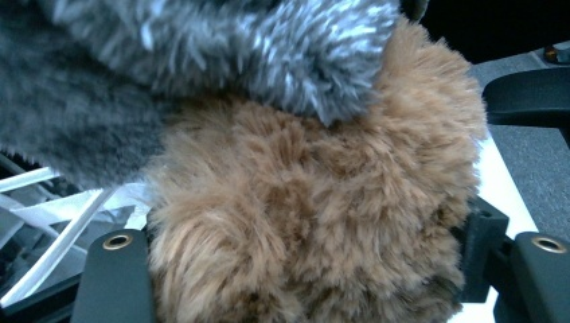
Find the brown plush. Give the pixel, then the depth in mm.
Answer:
(303, 222), 70 mm

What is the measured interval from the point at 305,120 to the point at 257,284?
0.041 meters

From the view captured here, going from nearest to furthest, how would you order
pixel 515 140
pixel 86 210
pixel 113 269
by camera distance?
pixel 113 269 → pixel 86 210 → pixel 515 140

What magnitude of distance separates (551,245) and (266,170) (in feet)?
0.238

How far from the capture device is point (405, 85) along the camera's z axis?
78 mm

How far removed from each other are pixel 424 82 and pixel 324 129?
0.031 m

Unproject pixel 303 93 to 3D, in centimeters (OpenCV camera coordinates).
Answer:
(0.4, -1.7, 7.3)

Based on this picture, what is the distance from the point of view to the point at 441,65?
0.082 m

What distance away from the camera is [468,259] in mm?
81

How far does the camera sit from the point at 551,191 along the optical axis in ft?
3.077

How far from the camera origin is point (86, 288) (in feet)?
0.198

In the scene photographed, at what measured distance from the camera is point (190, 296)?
0.064 m

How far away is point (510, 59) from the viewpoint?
1385 mm

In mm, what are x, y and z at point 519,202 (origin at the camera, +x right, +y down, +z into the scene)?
(234, 41, 289)

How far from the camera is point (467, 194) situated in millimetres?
76

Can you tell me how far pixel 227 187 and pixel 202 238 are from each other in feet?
0.043

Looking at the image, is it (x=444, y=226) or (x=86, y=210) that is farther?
(x=86, y=210)
